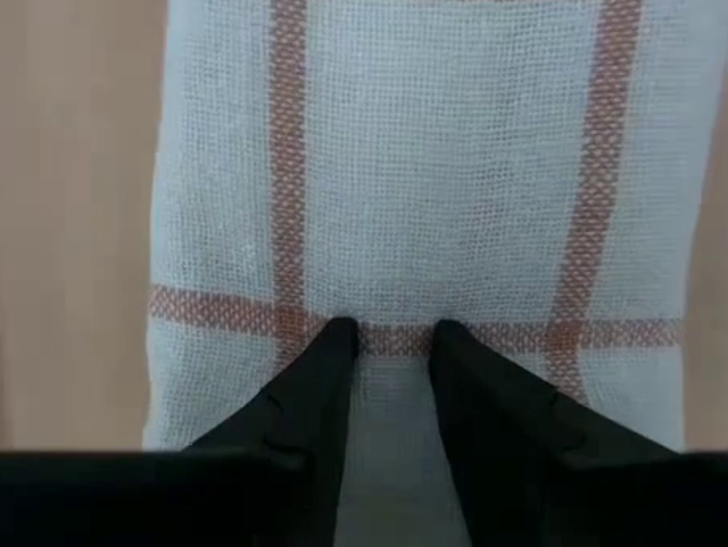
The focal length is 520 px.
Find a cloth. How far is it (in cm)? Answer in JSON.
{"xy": [437, 128], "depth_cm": 10.1}
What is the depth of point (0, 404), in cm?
11.5
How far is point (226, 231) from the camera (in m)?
0.105
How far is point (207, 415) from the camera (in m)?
0.110
